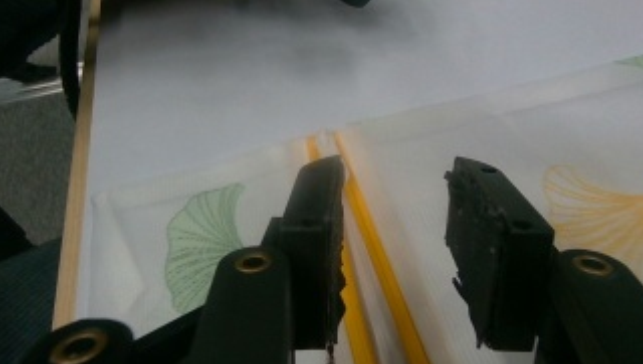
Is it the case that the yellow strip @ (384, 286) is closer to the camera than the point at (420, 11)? Yep.
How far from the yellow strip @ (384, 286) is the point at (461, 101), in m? 0.092m.
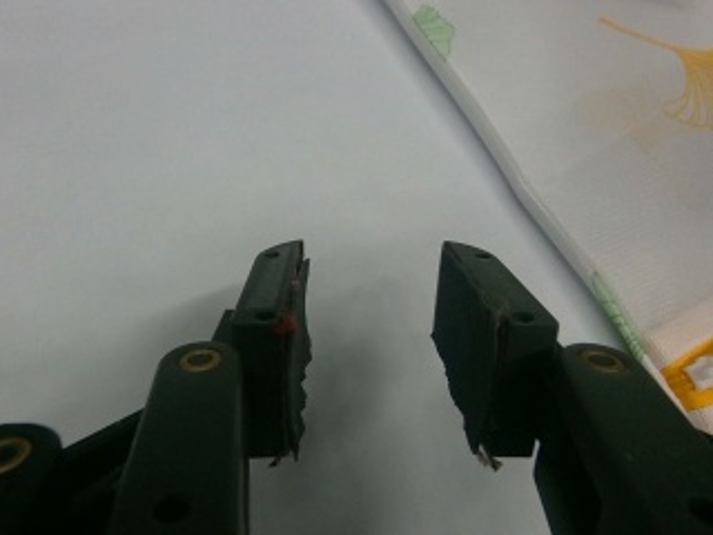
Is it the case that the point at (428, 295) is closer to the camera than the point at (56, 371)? Nope.
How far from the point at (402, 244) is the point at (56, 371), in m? 0.099m.
